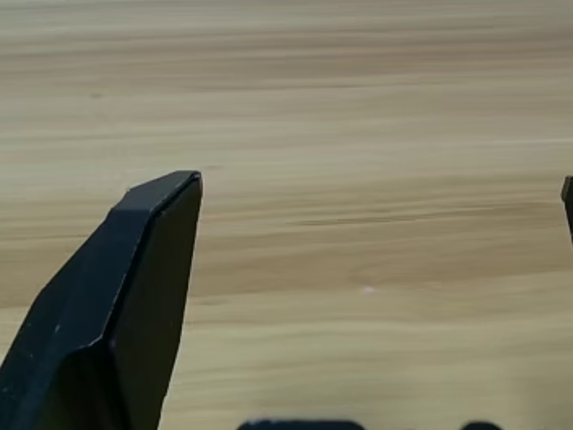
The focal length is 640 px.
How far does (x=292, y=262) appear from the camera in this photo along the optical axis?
0.242 metres

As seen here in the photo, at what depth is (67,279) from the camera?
3.53 inches

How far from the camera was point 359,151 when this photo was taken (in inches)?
11.60

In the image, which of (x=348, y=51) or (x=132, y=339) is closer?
(x=132, y=339)

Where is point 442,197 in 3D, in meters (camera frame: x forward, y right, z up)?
(0.266, 0.066, 0.008)

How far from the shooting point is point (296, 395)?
19.8 cm

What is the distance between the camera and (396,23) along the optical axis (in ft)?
1.300

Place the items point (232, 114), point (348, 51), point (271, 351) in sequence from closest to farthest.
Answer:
point (271, 351), point (232, 114), point (348, 51)

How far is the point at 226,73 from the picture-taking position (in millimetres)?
357

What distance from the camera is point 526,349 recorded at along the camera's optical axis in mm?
204

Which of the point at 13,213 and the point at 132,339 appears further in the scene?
the point at 13,213

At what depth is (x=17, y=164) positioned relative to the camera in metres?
0.306

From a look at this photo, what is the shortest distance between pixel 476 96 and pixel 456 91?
11 millimetres

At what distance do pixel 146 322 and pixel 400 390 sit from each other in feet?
0.393

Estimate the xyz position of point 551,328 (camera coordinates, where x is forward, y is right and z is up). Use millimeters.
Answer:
(210, 88, -38)

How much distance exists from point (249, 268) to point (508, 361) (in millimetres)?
96

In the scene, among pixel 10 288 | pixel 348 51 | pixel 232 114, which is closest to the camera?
pixel 10 288

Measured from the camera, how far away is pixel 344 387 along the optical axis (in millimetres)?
198

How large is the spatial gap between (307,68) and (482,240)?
0.159 m

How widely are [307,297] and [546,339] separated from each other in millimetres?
81

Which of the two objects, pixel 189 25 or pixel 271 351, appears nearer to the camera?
pixel 271 351

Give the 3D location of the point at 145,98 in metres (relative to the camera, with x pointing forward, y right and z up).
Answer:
(0.343, -0.075, 0.063)
